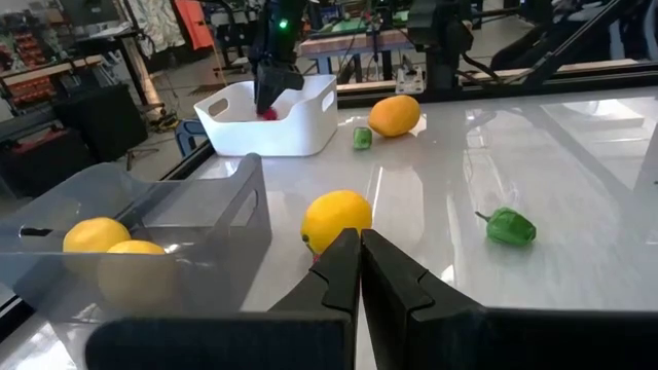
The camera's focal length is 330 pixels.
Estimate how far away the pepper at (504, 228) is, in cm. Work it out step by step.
Actual span: about 2.7 cm
Opposite edges: (502, 241), (508, 208)
Apparent span = sqrt((508 - 502)^2 + (241 - 208)^2) = 34 px
Depth = focal length * actual span / apparent span = 330 * 2.7 / 34 = 26.2 cm
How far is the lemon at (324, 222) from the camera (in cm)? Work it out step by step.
Actual span: about 6.3 cm
Opposite edges: (301, 235), (366, 200)
Apparent span = sqrt((366 - 301)^2 + (235 - 200)^2) = 74 px
Depth = focal length * actual span / apparent span = 330 * 6.3 / 74 = 28.1 cm
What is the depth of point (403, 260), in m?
0.08
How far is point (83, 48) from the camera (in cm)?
324.0
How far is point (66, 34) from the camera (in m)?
3.11
